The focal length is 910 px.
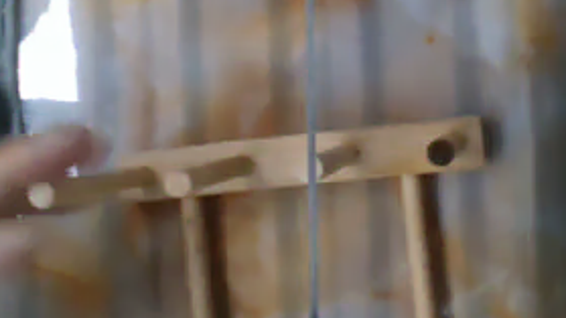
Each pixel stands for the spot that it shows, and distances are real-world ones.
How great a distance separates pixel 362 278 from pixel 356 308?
0.013 meters

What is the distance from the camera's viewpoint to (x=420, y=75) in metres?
0.382

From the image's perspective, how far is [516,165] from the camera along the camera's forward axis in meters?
0.375

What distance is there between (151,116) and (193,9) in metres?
0.051

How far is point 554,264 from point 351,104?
0.107 m

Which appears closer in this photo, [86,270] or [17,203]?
[17,203]

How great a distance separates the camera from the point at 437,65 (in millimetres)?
380

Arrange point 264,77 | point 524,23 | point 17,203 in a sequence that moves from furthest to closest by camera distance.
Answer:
point 264,77, point 524,23, point 17,203

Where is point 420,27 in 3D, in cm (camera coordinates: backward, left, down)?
(-38.1, -5.8, -5.5)

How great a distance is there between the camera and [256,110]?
1.304ft

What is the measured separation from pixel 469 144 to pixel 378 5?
7.1 cm

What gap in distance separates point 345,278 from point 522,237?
0.076 metres

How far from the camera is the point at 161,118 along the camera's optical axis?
40.7 cm

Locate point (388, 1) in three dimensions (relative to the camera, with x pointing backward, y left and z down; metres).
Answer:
(-0.383, -0.045, -0.067)

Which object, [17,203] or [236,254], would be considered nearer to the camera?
[17,203]

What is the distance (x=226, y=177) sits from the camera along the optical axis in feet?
1.279

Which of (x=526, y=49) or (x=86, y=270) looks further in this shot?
(x=86, y=270)

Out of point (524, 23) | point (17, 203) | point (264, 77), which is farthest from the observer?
point (264, 77)

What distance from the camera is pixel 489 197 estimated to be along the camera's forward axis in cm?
37.8

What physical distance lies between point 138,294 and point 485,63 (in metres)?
0.182

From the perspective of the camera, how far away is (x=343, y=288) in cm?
39.3

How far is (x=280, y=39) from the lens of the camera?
39.3cm

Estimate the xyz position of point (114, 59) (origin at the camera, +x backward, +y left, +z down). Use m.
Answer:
(-0.410, 0.075, -0.044)
